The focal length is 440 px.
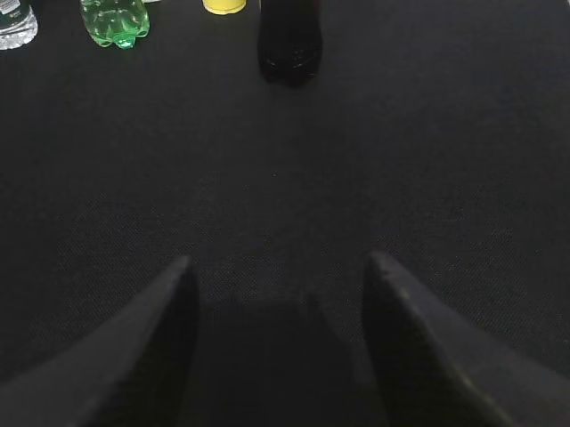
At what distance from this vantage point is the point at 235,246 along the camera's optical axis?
0.308 meters

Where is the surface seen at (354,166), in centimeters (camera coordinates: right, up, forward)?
(5.3, 2.4, 34.4)

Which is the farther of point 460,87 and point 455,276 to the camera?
point 460,87

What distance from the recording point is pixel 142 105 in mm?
385

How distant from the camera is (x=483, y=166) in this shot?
34.1 centimetres

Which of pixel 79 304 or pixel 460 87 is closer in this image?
pixel 79 304

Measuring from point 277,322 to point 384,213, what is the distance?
0.111 metres

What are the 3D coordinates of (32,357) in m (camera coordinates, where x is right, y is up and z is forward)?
(-0.157, -0.099, 0.271)

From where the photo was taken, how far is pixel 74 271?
0.985 ft

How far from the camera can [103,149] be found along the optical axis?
14.08 inches

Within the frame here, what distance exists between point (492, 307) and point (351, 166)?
13.9 cm

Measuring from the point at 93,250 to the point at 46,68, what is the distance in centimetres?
20.8

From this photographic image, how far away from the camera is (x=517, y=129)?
0.362 metres

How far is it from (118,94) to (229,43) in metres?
0.118

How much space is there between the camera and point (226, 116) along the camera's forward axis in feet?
1.237

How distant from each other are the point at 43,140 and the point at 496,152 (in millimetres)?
368

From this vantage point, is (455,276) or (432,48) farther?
(432,48)

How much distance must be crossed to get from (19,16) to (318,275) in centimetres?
37.5

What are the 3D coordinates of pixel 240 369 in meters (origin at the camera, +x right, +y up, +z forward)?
(-0.028, -0.104, 0.265)

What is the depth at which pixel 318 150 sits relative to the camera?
35.3 cm

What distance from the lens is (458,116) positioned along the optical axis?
37.0cm
